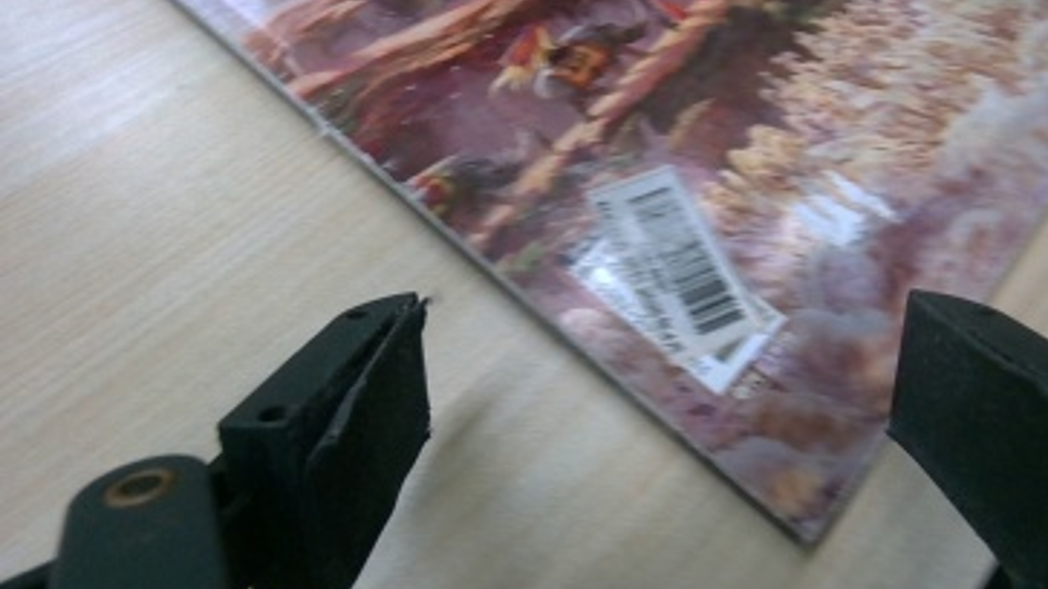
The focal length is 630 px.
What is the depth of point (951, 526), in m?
0.103
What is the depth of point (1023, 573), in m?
0.066
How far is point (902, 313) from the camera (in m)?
0.113
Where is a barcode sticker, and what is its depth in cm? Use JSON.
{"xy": [679, 281], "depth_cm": 11.6}
